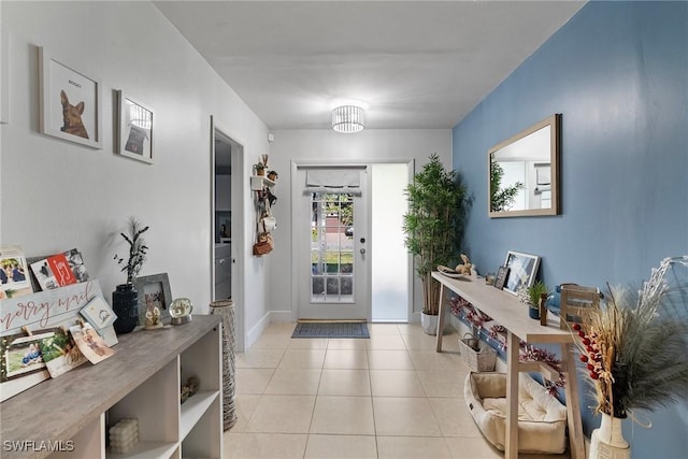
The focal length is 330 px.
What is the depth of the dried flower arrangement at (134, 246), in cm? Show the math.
Edge pixels: (140, 223), (126, 282)
True size ≈ 29.3 cm
Apparent size = √((140 − 126)² + (282 − 223)²) = 61 px
Distance from the camera = focal length × true size ÷ apparent size = 330 × 29.3 ÷ 61 = 158.5 cm
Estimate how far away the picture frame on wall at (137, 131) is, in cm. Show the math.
Edge pixels: (122, 90), (123, 156)
True size ≈ 31.8 cm
Apparent size = √((123 − 122)² + (156 − 90)²) = 66 px
Distance from the camera = focal length × true size ÷ apparent size = 330 × 31.8 ÷ 66 = 159.0 cm
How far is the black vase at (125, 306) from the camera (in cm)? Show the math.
Edge pixels: (123, 283), (126, 333)
True size ≈ 21.3 cm
Apparent size = √((126 − 123)² + (333 − 283)²) = 50 px
Distance from the camera = focal length × true size ÷ apparent size = 330 × 21.3 ÷ 50 = 140.6 cm
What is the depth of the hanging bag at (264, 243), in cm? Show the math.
Edge pixels: (263, 232), (263, 255)
True size ≈ 25.6 cm
Apparent size = 255 − 232 = 23 px
Distance from the camera = focal length × true size ÷ apparent size = 330 × 25.6 ÷ 23 = 367.3 cm
